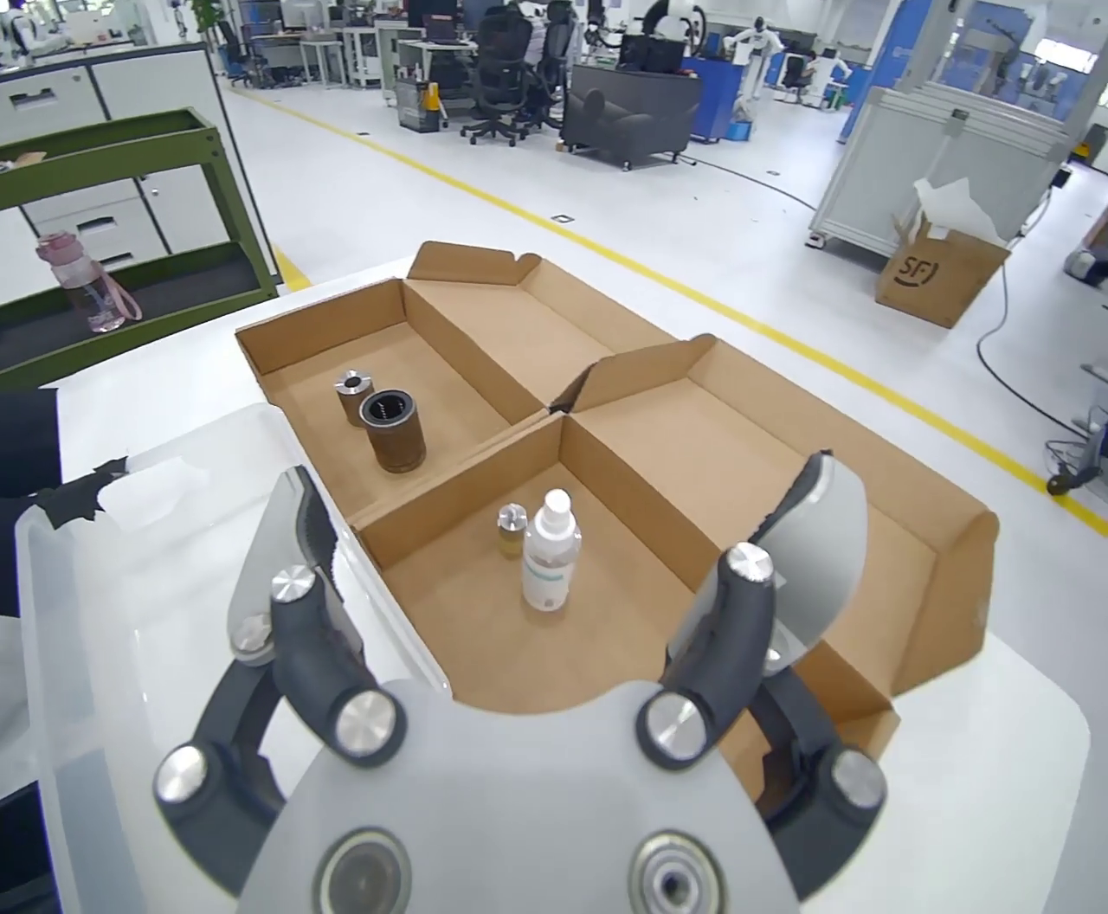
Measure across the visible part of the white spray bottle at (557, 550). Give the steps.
True span ≈ 3.9 cm
Edges: (523, 549), (579, 551)
Span in pixels = √((579 − 523)² + (551 − 549)²) = 56 px
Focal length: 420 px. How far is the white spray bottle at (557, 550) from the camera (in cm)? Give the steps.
Depth = focal length × true span ÷ span in pixels = 420 × 3.9 ÷ 56 = 29.2 cm
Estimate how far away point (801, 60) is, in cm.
457.0
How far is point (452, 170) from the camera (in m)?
2.817
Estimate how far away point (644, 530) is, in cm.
37.3
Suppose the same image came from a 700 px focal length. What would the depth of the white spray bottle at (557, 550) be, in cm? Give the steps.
Depth = focal length × true span ÷ span in pixels = 700 × 3.9 ÷ 56 = 48.8 cm
